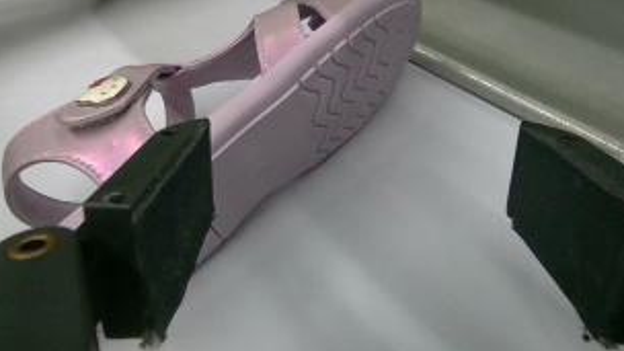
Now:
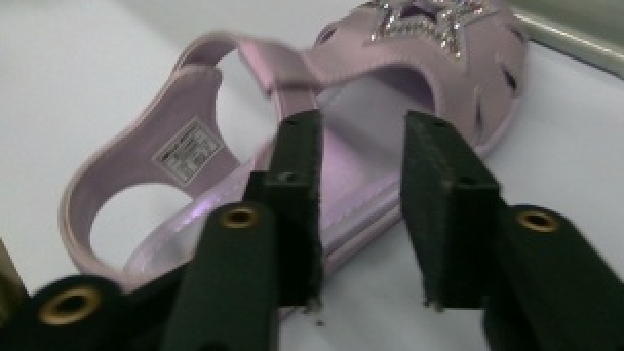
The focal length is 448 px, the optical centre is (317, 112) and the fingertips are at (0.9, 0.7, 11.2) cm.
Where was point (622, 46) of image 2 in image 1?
[613, 136]
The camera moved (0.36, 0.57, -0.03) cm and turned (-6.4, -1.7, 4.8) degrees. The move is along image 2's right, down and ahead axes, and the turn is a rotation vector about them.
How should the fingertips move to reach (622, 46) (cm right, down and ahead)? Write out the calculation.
Match in image 1: (613, 136)
Lens distortion: small
Without the rotation = (613, 136) rotated by (6.4, 1.7, -4.8) degrees = (632, 60)
Shift in y = 60 - 46 = 14 px
Pixels from centre = 60 - 112 = -52 px
Depth = (focal length * move down - pixels from centre * move ahead) / shift = (448 * 0.57 - (-52) * (-0.03)) / 14 = (255.36 - 1.56) / 14 = 253.8 / 14 = 18.1 cm
Right of the camera ~ 12.5 cm
Down from the camera ~ -2.7 cm
Offset = (right, down, depth) - fingertips = (12.5, -2.7, 18.1) - (0.9, 0.7, 11.2) = (11.6, -3.4, 6.9) cm
Between the fingers? no
